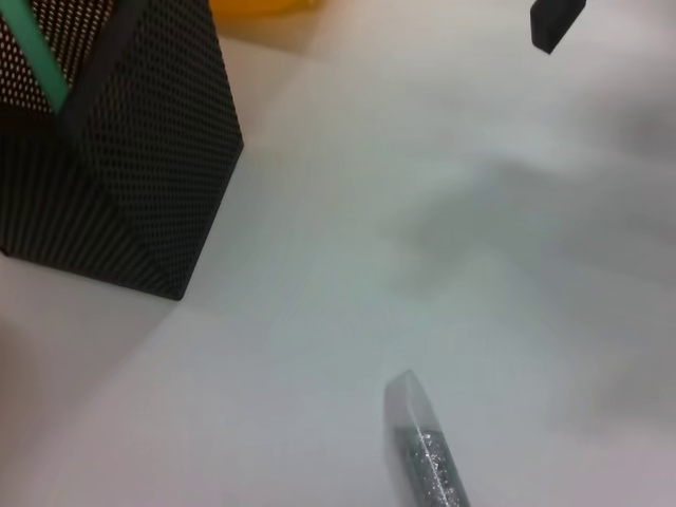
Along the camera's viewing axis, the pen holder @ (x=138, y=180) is 173 millimeters out.
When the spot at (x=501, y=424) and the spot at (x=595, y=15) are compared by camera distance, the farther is the spot at (x=595, y=15).
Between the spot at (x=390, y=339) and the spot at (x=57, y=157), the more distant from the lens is the spot at (x=390, y=339).
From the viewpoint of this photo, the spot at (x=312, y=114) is 271 millimeters away.
